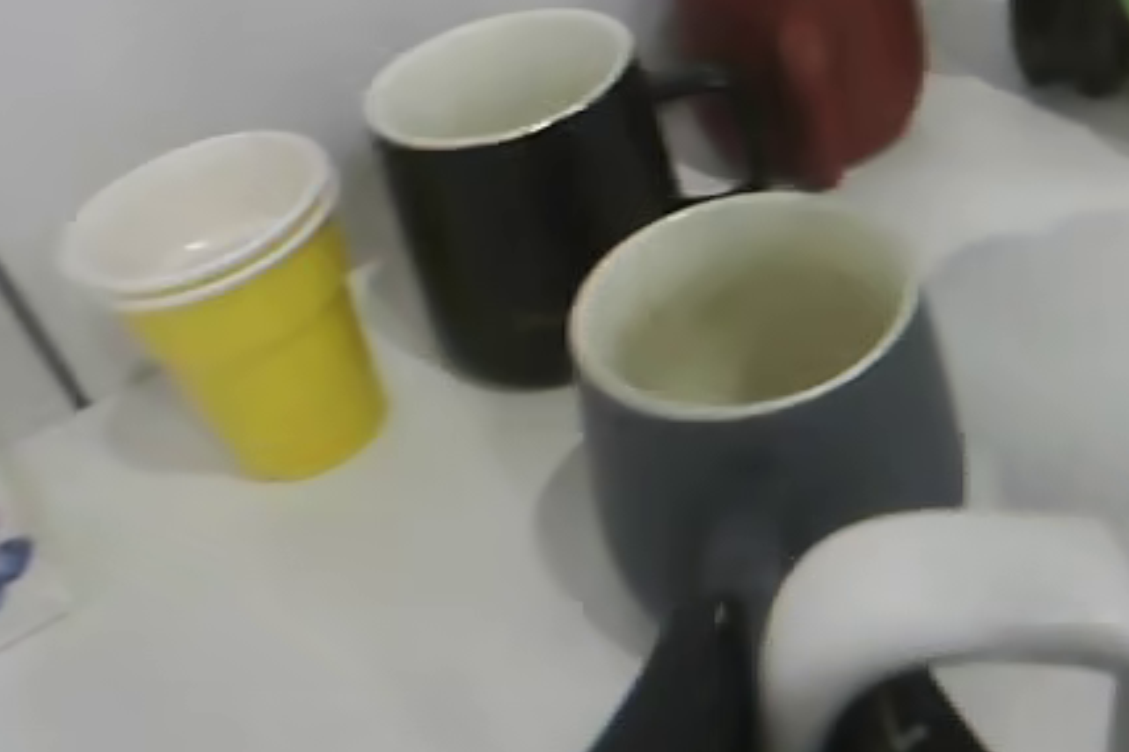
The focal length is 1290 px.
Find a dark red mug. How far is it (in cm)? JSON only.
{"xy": [805, 9], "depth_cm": 43.1}
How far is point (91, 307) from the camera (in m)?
0.43
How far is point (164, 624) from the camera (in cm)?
35.5
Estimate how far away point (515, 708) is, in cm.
31.3
